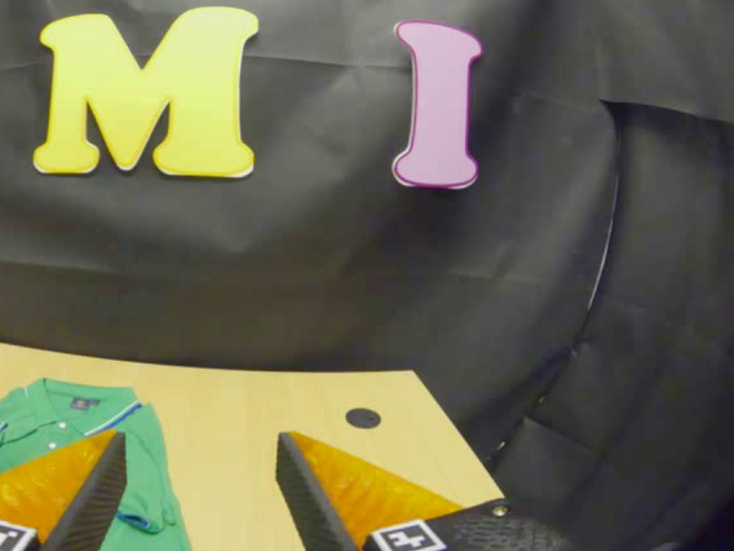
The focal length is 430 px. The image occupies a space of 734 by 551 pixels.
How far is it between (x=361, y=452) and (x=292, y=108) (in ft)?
1.840

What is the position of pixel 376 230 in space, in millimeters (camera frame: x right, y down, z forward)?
(17, -79, 660)

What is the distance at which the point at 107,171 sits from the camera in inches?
19.93

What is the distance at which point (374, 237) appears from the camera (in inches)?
26.12

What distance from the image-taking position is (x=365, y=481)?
0.115 m

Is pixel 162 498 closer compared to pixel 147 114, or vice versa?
pixel 162 498

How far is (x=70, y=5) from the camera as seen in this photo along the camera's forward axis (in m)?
0.404

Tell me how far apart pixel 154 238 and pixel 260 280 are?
7.13 inches

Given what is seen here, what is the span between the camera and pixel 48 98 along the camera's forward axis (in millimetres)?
440

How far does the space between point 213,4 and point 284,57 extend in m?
0.157

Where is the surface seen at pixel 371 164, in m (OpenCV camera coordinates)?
(0.015, -0.188, 0.618)

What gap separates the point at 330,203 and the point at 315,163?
0.235 ft

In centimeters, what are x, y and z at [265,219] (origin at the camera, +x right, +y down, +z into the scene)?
(-15.0, -9.5, 59.8)

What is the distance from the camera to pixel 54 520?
0.208 ft

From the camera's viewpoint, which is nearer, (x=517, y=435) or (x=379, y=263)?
(x=379, y=263)

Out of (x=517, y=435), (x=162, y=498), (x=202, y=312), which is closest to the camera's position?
(x=162, y=498)

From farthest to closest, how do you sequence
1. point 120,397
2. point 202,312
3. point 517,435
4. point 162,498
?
point 517,435 → point 202,312 → point 120,397 → point 162,498

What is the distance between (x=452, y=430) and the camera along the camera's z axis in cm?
59.8

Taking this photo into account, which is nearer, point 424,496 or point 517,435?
point 424,496

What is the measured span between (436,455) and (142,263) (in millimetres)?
548

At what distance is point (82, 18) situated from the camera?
41.9 cm

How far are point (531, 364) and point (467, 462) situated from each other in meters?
0.405

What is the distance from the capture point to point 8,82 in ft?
1.323
